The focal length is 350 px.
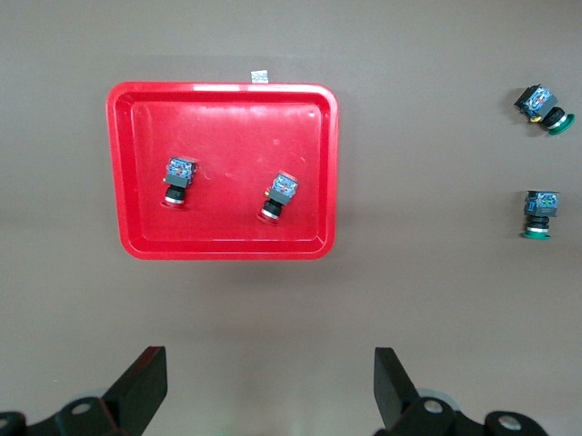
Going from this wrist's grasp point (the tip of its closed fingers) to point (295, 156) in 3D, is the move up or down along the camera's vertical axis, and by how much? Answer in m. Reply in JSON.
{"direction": "up", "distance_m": 0.164}

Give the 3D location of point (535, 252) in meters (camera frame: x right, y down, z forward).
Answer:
(0.413, 0.052, 0.598)

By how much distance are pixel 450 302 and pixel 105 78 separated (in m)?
0.662

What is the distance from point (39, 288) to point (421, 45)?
2.364 ft

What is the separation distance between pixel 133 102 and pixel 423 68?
0.433 metres

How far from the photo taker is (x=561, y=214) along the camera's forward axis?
1.917 ft

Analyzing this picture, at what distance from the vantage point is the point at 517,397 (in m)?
0.665

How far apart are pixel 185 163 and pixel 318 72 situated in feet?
0.782

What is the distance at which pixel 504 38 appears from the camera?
517mm

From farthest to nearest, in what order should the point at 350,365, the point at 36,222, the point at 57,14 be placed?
the point at 350,365
the point at 36,222
the point at 57,14

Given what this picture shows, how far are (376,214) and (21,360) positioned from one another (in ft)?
2.182

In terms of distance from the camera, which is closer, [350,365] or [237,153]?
[237,153]

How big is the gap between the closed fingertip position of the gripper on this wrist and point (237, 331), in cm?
47.7

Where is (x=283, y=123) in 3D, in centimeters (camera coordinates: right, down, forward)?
(-1.6, -14.9, 53.5)

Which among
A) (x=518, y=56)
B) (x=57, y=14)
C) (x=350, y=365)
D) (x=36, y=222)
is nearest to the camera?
(x=57, y=14)

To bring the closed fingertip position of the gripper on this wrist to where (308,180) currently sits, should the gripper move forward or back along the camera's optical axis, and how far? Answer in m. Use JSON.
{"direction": "forward", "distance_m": 0.392}

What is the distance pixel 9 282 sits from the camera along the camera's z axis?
0.580 meters

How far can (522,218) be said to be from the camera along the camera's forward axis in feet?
1.915

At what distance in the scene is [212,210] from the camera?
0.562 metres

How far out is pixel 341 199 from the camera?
56.6 cm

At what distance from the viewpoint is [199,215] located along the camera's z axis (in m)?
0.564

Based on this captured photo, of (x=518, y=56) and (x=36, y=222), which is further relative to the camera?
(x=36, y=222)

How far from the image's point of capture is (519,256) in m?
0.599

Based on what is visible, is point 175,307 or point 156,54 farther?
point 175,307

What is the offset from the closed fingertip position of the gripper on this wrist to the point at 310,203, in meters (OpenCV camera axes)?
(0.037, -0.093, 0.401)

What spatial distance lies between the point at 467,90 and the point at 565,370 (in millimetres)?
550

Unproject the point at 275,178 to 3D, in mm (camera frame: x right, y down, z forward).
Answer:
(-26, -64, 518)
